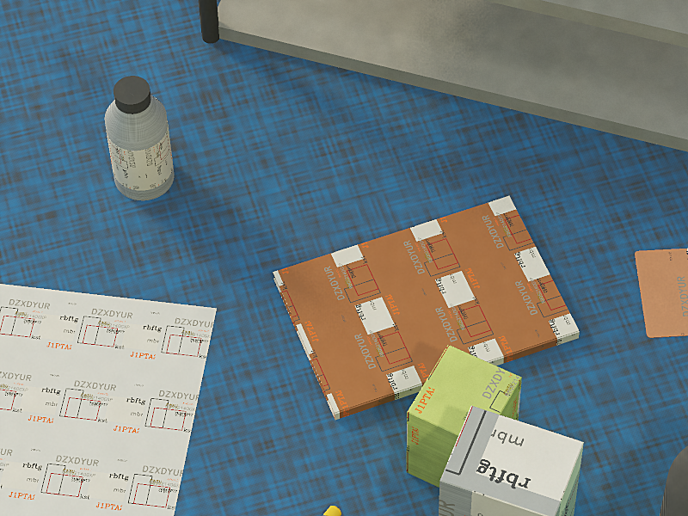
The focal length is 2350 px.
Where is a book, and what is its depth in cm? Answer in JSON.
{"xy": [422, 304], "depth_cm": 193.7}
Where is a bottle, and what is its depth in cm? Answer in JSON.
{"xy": [138, 141], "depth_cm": 194.4}
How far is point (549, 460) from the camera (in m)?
1.683
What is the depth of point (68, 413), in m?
1.896
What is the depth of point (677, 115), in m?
2.034
